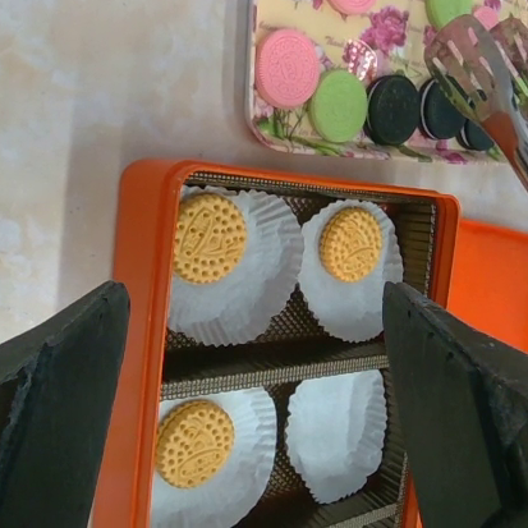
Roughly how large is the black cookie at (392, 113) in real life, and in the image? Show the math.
True span ≈ 4.6 cm
Endpoints: (392, 74), (392, 145)
Span in the image = 145 - 74 = 71 px
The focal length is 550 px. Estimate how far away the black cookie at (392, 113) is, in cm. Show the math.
Depth = focal length * true span / span in the image = 550 * 4.6 / 71 = 35.6 cm
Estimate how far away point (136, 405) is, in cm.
25.0
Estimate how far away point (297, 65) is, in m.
0.322
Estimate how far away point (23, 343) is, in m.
0.099
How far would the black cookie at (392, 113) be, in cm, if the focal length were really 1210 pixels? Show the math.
Depth = focal length * true span / span in the image = 1210 * 4.6 / 71 = 78.4 cm
